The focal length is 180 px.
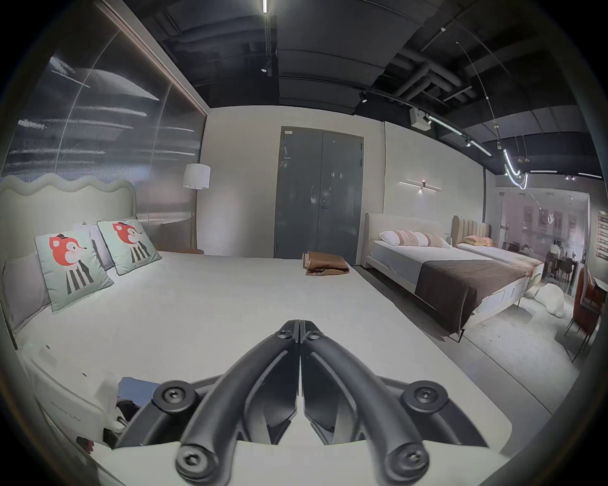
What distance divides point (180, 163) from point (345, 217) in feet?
9.010

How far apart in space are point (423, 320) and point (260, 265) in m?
1.550

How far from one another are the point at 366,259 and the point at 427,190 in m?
2.001

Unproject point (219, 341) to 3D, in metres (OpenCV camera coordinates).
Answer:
(-0.243, 0.281, 0.431)

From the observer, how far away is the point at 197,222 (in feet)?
8.920

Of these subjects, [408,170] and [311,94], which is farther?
[408,170]

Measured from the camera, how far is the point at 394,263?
2118 millimetres

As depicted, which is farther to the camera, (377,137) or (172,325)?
(377,137)

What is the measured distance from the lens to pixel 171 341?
375 mm

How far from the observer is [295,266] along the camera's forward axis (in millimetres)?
1203

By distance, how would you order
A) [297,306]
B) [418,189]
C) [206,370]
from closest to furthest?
[206,370]
[297,306]
[418,189]

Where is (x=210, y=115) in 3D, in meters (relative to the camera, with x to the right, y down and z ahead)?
(-1.684, -2.319, 2.420)

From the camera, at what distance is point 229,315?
1.881 feet

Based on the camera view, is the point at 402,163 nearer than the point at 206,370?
No

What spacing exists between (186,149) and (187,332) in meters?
2.763

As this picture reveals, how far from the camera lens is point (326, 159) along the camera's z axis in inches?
109.66

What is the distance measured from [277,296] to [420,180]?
11.855ft

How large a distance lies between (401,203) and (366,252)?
120.1cm

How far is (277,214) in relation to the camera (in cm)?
287.6

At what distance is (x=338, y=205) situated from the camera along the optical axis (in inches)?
116.13

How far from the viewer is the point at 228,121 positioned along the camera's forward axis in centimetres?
249.0

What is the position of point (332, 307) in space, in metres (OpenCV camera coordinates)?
(0.114, 0.255, 0.687)

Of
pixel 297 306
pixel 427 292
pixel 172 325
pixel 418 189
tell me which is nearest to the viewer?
pixel 172 325
